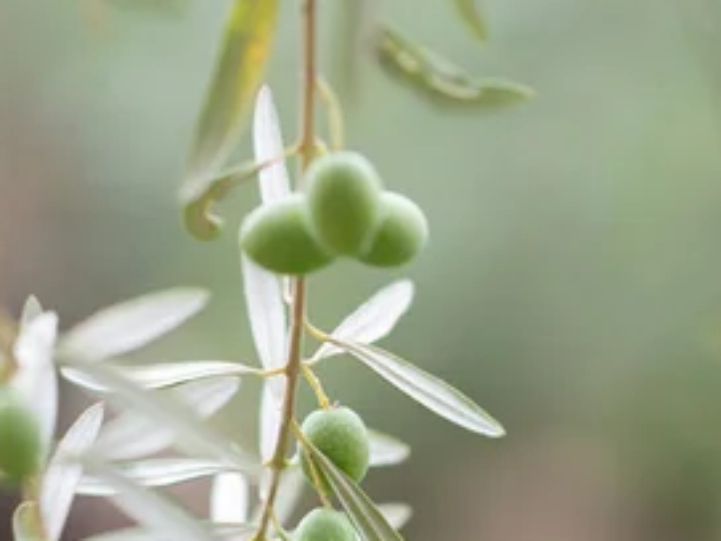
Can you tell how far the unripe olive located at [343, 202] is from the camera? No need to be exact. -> 44 centimetres.
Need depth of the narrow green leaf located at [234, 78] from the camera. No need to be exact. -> It's 50 centimetres away.
